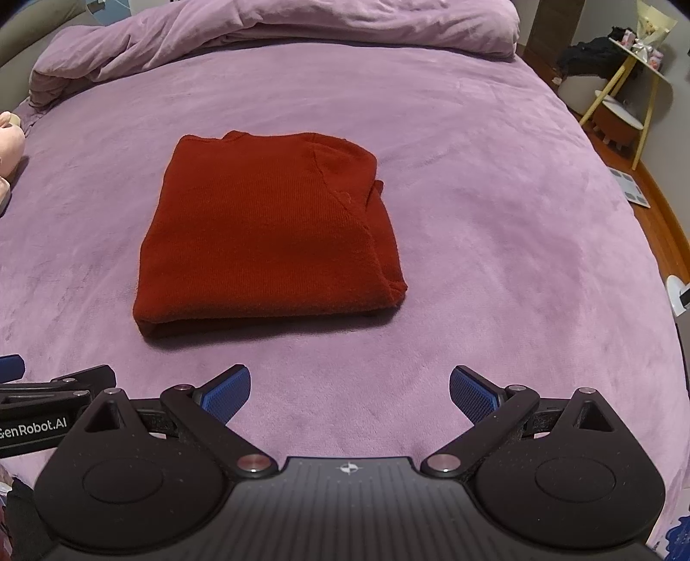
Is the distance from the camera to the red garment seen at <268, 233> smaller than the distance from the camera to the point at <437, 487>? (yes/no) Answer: No
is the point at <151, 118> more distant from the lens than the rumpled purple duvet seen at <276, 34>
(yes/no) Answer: No
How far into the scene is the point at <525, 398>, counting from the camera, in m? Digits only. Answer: 0.083
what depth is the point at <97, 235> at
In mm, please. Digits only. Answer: 323
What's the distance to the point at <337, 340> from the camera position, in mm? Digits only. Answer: 262
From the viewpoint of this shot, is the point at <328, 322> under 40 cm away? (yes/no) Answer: Yes
